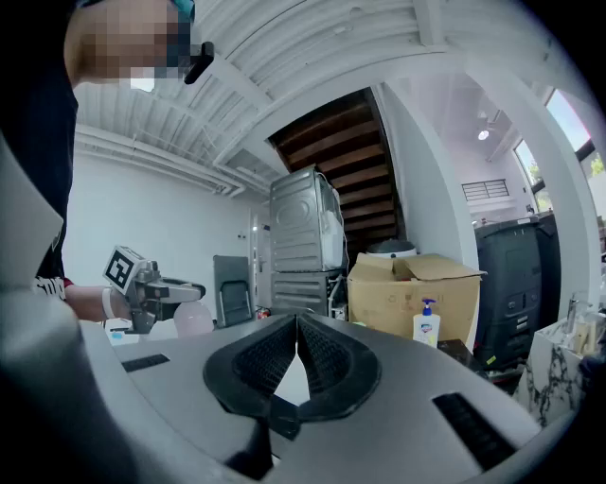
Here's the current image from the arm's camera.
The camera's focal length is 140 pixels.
Prompt: Is the spot at (401, 136) more remote from the camera than the spot at (406, 225)? Answer yes or no.
Response: No

Prompt: depth of the spot at (292, 151)
Response: 1.67 m

Prompt: Camera distance of the spot at (359, 222)?
Response: 2.25 m

Prompt: how far apart the spot at (406, 225) and the spot at (292, 151)
Response: 2.00 m

Prompt: I want to know how far the spot at (311, 155) is from the camera.
Response: 1.58 m

Prompt: Work out how far the spot at (399, 163) is from the camera's viewpoint.
Response: 1.46 m

Prompt: Find the distance between the spot at (169, 227) and the camera.
Response: 1.51 m

Prompt: What distance is there between the spot at (359, 222) and the spot at (399, 163)?
Response: 1.07 m

